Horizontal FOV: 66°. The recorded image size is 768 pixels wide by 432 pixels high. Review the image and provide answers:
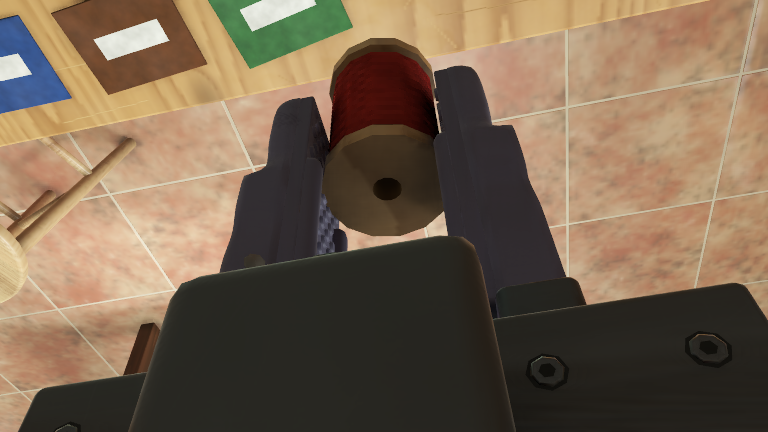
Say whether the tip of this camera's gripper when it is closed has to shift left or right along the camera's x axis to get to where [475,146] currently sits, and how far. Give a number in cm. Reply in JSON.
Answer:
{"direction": "right", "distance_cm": 1.8}

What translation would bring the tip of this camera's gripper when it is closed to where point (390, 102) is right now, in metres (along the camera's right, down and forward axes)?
(0.001, -0.004, -0.017)

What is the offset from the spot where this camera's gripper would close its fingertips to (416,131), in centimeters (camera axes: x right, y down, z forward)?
(0.7, 0.5, -2.6)

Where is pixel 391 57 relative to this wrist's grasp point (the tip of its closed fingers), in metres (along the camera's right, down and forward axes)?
(0.002, -0.019, 0.001)

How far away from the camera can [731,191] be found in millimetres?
1630

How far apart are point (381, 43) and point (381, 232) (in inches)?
2.10

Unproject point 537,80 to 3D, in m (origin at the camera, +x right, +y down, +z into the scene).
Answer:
(0.363, -0.320, 1.386)

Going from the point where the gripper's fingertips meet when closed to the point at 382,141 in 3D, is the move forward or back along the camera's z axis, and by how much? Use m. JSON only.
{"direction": "back", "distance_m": 0.028}

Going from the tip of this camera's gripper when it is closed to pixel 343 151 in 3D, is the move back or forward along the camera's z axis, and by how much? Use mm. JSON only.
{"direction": "back", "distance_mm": 27}

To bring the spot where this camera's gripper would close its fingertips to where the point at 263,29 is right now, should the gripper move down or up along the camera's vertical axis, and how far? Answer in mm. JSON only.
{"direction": "up", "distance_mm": 134}

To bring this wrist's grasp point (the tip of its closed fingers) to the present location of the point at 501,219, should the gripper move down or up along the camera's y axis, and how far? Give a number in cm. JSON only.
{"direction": "down", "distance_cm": 2.4}

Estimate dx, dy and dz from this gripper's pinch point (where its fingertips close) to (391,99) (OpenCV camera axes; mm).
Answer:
(2, -5, -15)

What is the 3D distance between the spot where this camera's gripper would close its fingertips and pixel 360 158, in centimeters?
2.8

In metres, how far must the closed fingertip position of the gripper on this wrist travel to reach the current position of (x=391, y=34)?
0.371

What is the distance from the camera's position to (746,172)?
1587mm

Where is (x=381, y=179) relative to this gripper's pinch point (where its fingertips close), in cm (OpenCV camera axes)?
(-0.1, 1.4, -1.1)

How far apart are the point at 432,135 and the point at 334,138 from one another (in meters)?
0.023

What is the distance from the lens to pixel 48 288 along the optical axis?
1826 millimetres

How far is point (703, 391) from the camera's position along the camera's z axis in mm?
62
